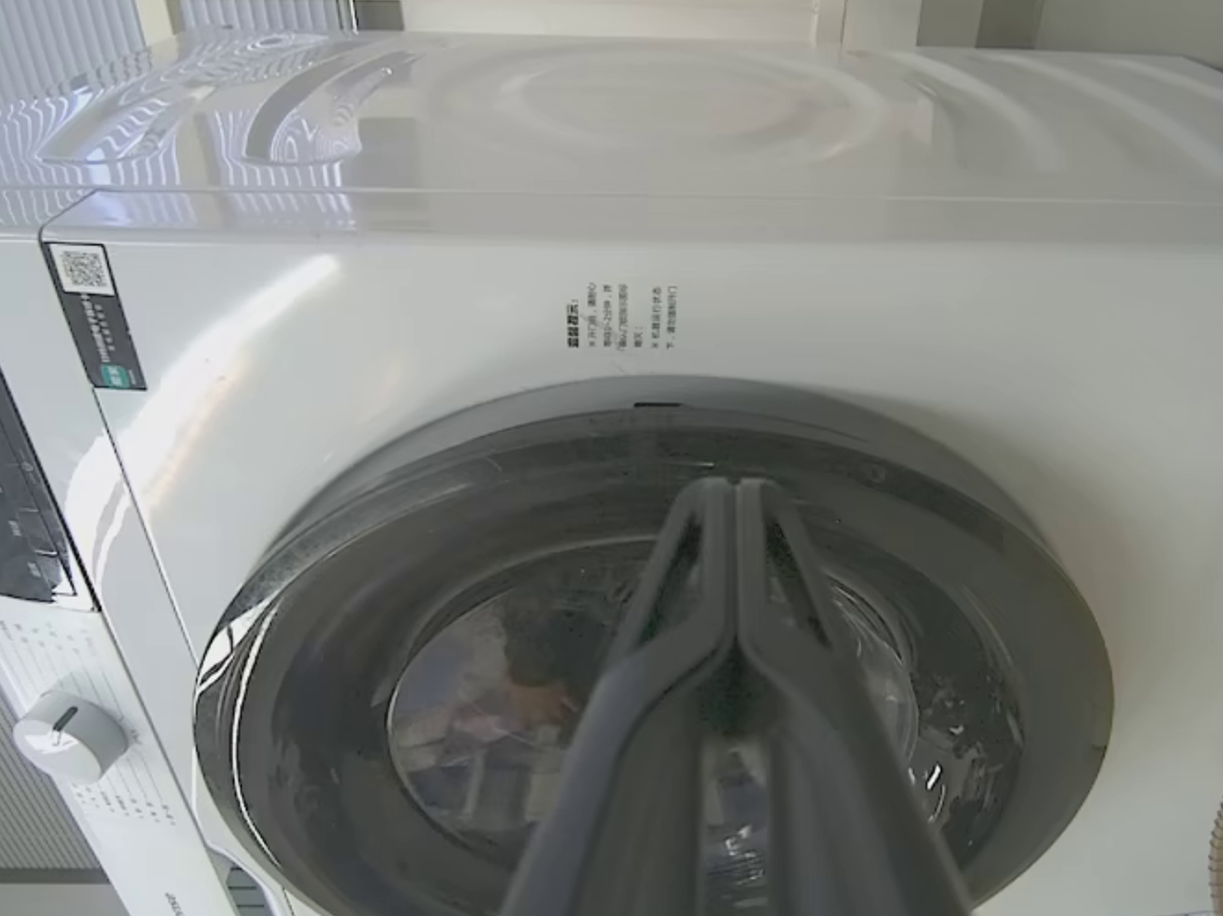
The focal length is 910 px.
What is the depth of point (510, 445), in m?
0.357
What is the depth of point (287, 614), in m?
0.387
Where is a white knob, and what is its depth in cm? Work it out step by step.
Position in the image: (71, 737)
Opposite edges: (36, 703), (108, 769)
Apparent span = √((108 − 36)² + (769 − 703)²) = 98 px
Real span ≈ 5.2 cm
Depth = focal length × real span / apparent span = 910 × 5.2 / 98 = 48.3 cm
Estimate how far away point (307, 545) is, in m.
0.375
